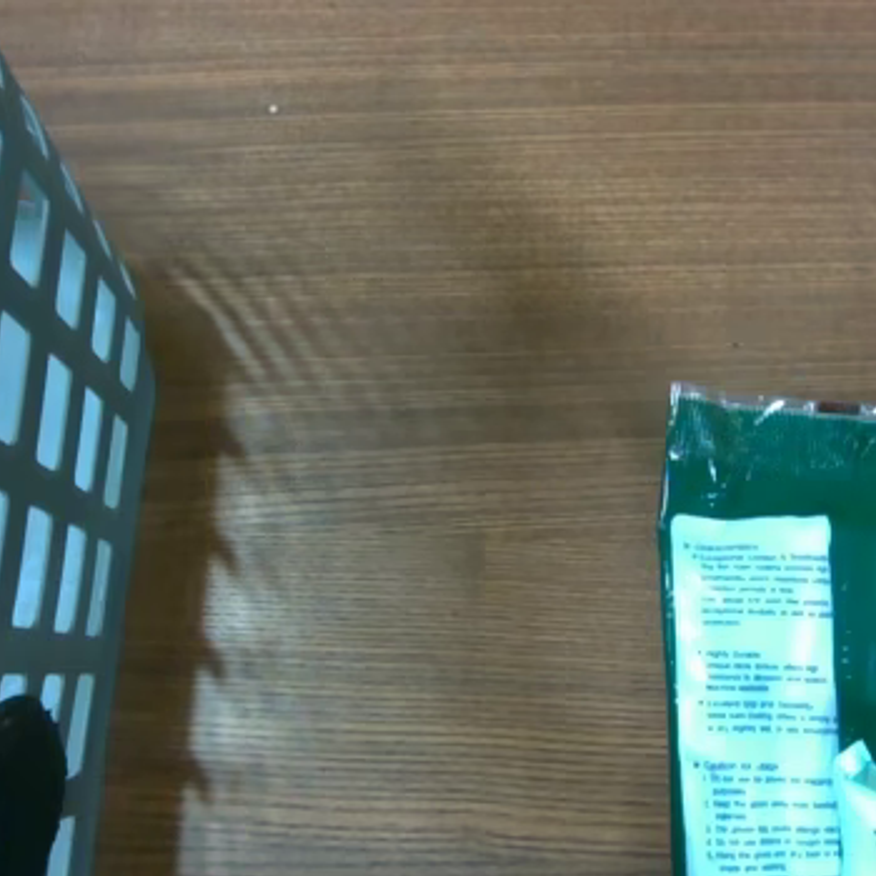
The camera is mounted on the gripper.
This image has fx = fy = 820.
lateral correction for the package at (862, 529): Right
forward distance from the jaw tips along the tool axis to the package at (862, 529): 158 mm
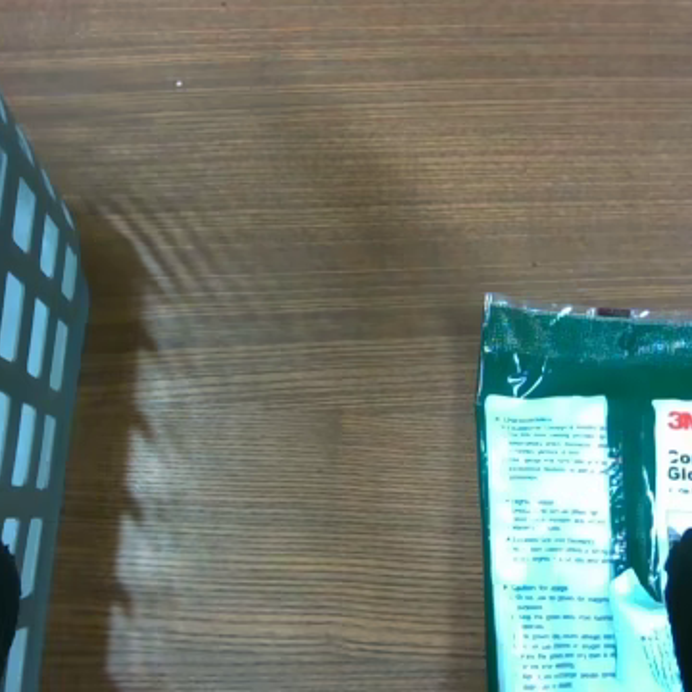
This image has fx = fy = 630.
lateral correction for the package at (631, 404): Right
forward distance from the jaw tips along the tool axis to the package: 158 mm
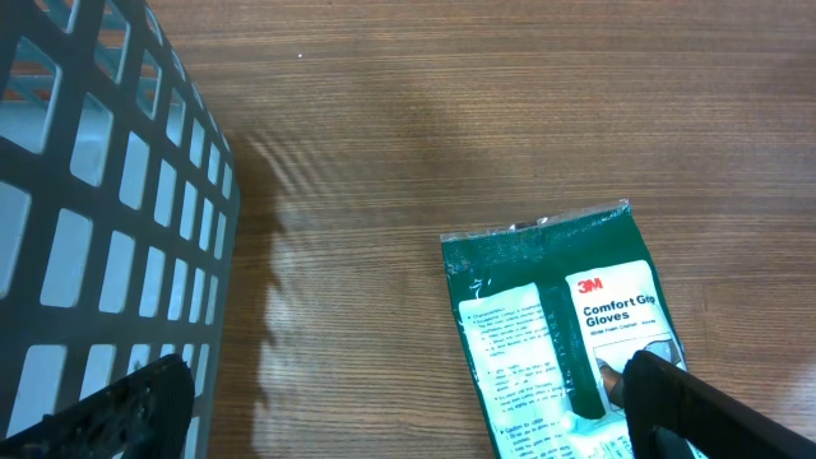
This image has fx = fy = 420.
lateral correction for the package: Right
forward distance from the jaw tips along the tool axis to the package: 143 mm
